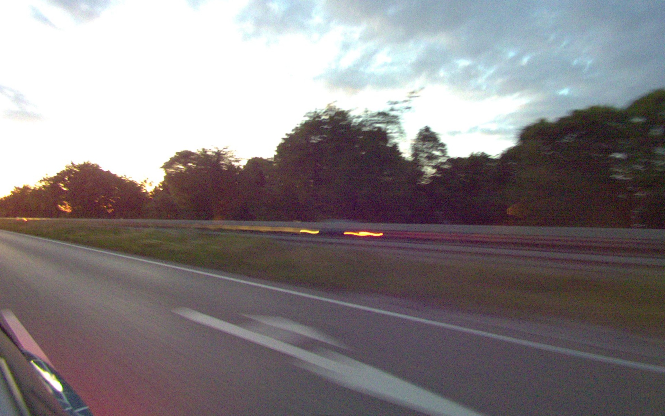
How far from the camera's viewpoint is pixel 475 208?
32285 millimetres

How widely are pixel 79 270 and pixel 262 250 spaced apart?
487cm

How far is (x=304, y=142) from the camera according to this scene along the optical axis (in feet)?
81.7

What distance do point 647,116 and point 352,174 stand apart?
24.6 m

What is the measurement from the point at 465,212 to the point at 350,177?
19.4 m

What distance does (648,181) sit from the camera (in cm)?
2505

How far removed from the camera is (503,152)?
107ft

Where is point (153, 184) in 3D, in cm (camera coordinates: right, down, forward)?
(-3895, -494, 7743)

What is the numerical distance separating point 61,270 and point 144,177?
76.4m

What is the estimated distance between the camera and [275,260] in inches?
415

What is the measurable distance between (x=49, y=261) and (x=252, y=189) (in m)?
24.7

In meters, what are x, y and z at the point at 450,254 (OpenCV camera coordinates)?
(2.93, 1.10, 8.19)

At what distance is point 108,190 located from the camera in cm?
5814

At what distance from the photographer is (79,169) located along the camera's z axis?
221 feet

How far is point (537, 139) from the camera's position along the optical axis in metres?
30.8

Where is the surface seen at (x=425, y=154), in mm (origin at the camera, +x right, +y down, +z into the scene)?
(9714, -5027, 34313)

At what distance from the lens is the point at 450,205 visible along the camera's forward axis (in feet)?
111

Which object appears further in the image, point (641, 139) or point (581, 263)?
point (641, 139)

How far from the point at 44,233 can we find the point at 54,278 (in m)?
22.6

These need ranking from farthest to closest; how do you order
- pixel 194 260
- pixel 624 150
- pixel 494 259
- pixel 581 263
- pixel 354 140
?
pixel 624 150 > pixel 354 140 > pixel 194 260 > pixel 494 259 > pixel 581 263

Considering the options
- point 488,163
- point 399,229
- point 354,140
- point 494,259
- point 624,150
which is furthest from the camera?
point 488,163

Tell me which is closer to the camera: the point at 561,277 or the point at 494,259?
the point at 561,277

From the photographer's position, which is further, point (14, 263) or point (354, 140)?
point (354, 140)
